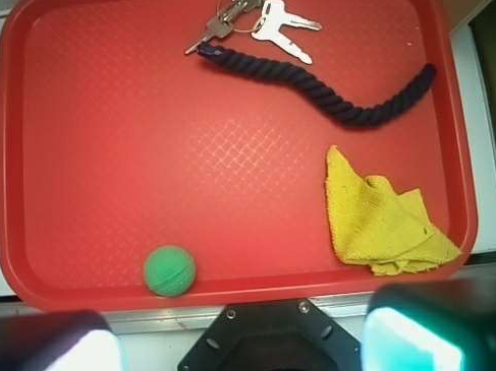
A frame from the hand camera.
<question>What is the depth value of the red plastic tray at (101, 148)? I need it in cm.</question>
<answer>29.2 centimetres</answer>
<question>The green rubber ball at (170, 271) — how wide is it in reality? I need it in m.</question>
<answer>0.039 metres</answer>
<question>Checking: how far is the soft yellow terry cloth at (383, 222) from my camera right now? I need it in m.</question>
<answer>0.269 metres</answer>
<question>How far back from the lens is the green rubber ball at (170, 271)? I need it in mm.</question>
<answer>252 millimetres</answer>
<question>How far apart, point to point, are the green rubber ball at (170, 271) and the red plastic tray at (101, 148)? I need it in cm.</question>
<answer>12.9 centimetres</answer>
